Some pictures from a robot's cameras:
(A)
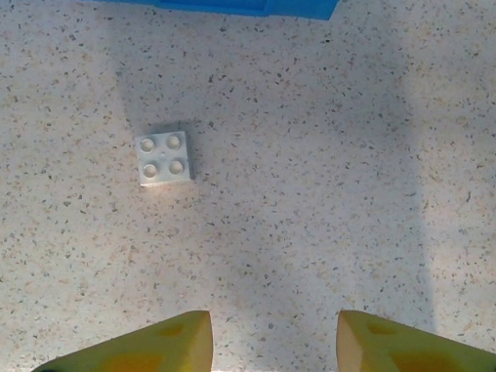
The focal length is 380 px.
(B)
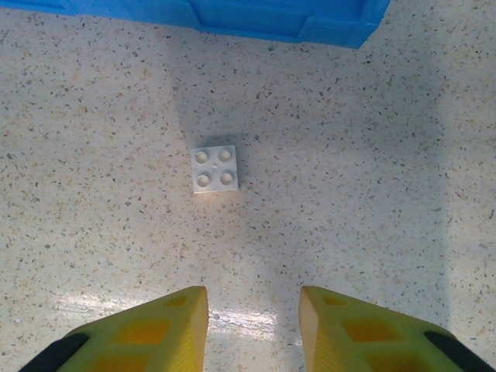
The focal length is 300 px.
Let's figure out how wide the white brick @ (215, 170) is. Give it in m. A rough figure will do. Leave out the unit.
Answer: 0.03
